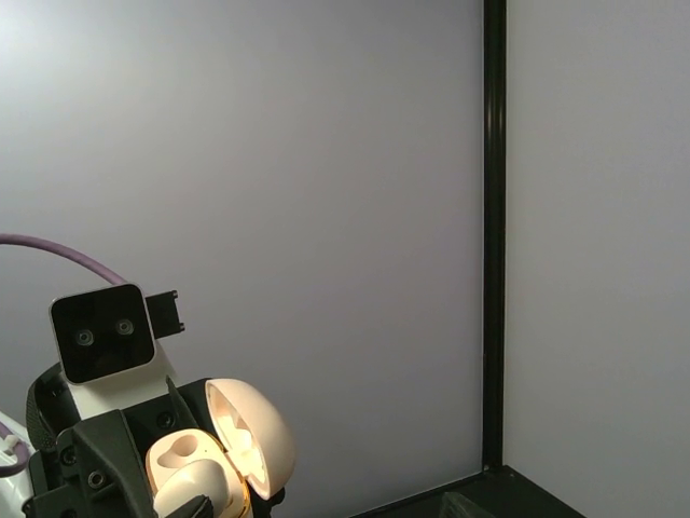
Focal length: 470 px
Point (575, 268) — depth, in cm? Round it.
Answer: 78
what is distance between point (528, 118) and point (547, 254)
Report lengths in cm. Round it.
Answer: 24
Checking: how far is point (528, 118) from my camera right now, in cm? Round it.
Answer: 85
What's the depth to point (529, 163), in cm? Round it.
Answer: 85
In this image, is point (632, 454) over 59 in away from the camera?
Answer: no
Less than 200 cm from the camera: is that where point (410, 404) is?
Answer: yes
